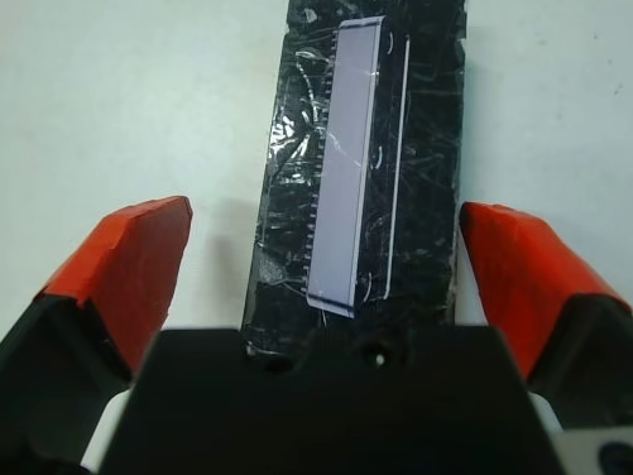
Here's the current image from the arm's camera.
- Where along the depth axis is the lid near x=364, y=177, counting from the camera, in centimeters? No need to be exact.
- It's about 11 cm away.
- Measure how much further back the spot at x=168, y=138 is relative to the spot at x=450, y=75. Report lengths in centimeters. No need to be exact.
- by 3 cm
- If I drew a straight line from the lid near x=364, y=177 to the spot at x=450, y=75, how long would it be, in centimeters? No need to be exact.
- My estimate is 4 cm.
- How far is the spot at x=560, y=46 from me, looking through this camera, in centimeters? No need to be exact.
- About 13 cm from the camera.
